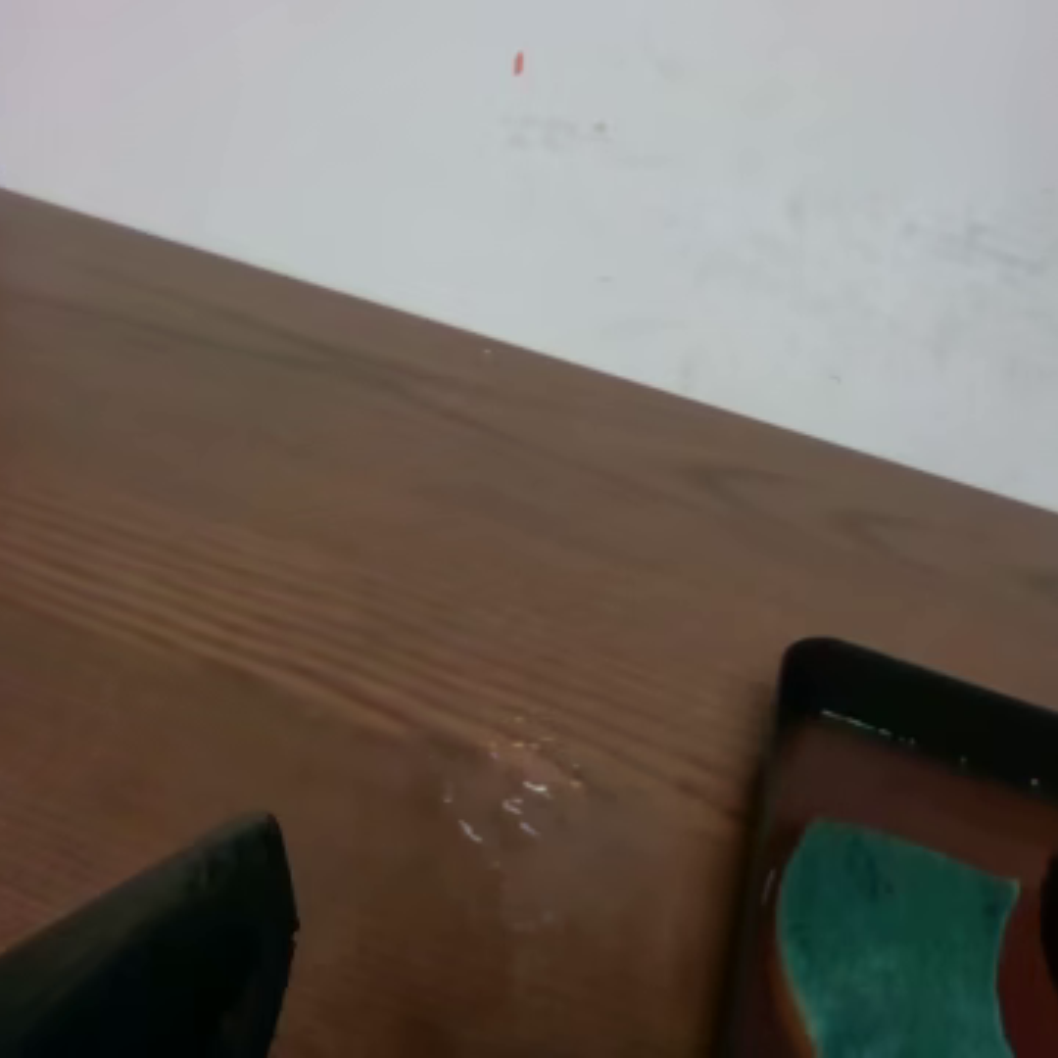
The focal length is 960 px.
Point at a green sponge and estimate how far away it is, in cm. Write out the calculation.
Pixel: (889, 912)
Opposite edges: (776, 937), (999, 945)
Apparent span = √((999 − 776)² + (945 − 937)²) = 223 px
True span ≈ 6.5 cm
Distance = focal length × true span ÷ apparent span = 960 × 6.5 ÷ 223 = 28.0 cm
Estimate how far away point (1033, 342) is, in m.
0.568
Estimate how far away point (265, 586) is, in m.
0.370
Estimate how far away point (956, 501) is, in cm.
59.8
